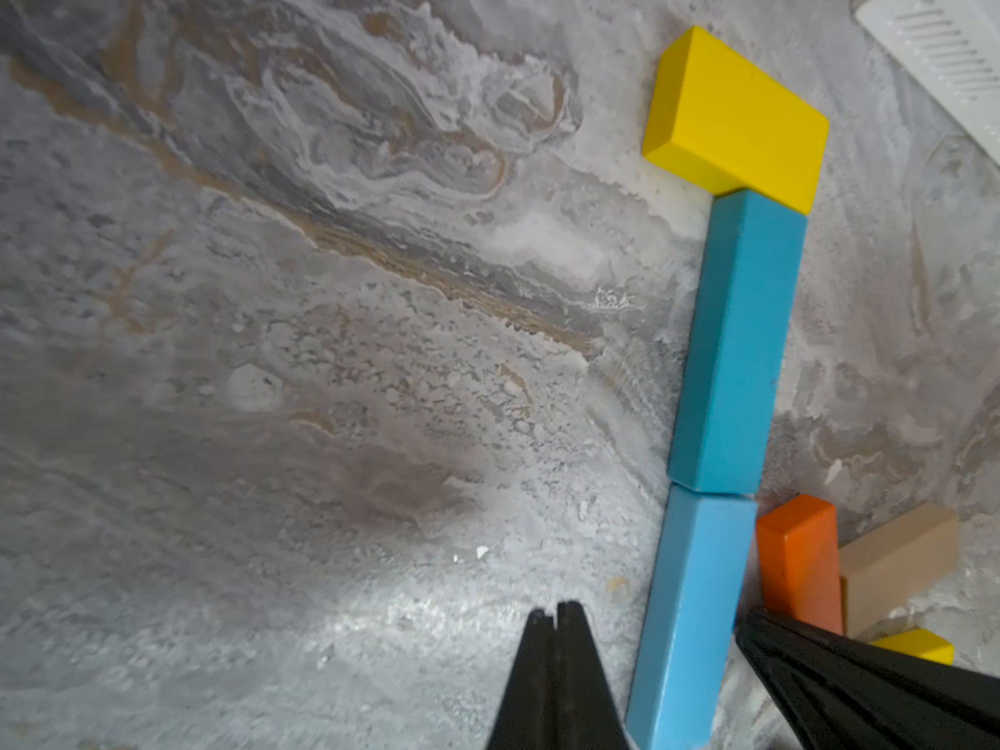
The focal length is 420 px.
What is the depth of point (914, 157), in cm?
18.1
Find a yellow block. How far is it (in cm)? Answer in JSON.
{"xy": [735, 134], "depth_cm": 12.2}
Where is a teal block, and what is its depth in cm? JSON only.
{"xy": [755, 230], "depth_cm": 13.0}
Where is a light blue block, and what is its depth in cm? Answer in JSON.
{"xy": [710, 522], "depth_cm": 13.8}
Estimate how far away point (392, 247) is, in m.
0.103
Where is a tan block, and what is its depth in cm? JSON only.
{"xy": [893, 560], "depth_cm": 18.6}
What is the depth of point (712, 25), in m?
0.132
